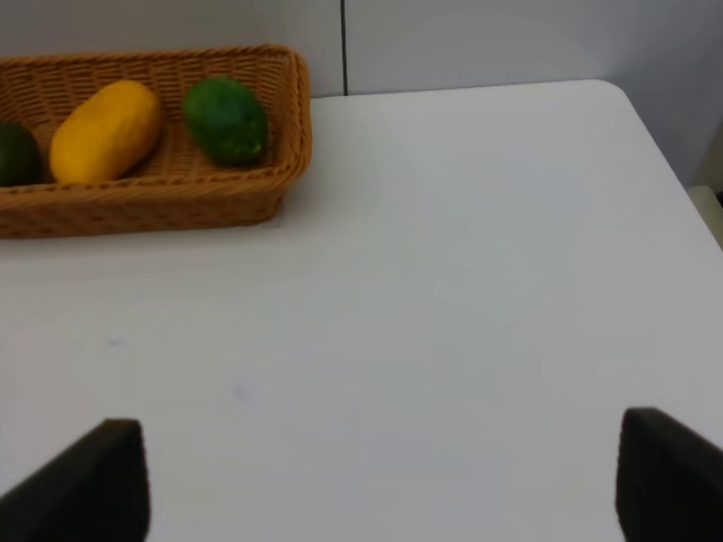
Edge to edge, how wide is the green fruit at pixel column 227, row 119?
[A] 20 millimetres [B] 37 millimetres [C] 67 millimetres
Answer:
C
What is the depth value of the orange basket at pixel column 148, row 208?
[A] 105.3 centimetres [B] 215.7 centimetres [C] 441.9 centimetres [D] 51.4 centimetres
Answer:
D
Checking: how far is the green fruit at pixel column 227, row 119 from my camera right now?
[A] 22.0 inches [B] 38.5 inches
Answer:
A
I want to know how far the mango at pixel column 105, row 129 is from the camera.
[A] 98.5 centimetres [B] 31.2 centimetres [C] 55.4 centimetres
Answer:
C
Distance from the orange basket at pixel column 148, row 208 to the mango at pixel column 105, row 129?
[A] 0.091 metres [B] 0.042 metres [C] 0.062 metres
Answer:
A
